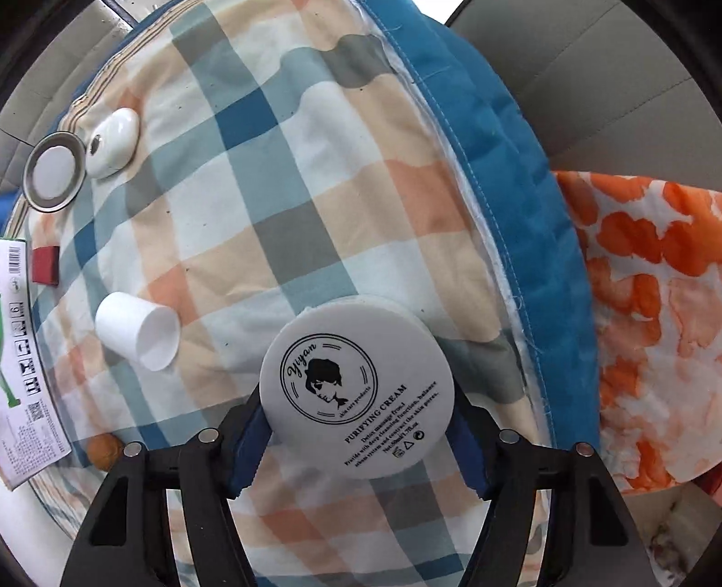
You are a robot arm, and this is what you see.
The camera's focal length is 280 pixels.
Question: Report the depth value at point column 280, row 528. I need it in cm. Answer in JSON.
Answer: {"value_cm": 12.1}

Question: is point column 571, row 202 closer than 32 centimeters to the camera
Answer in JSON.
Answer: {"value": true}

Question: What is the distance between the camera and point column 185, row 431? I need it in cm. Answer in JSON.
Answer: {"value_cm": 12.4}

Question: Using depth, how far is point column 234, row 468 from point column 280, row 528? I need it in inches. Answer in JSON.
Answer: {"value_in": 4.4}

